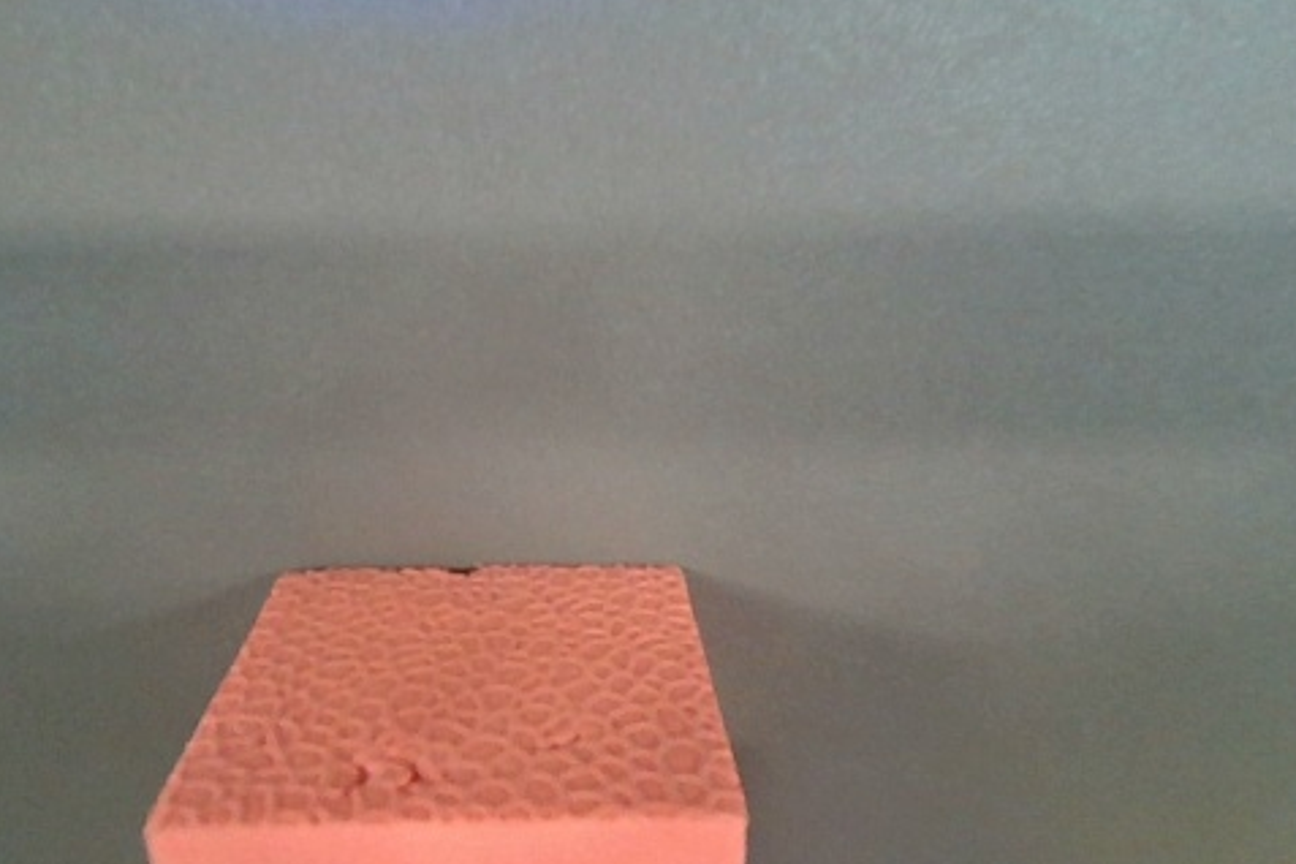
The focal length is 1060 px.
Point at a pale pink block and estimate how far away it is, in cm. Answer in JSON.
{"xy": [444, 762], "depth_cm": 11.4}
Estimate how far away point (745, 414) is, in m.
0.15
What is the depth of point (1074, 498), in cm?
15.2
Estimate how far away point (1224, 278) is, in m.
0.14
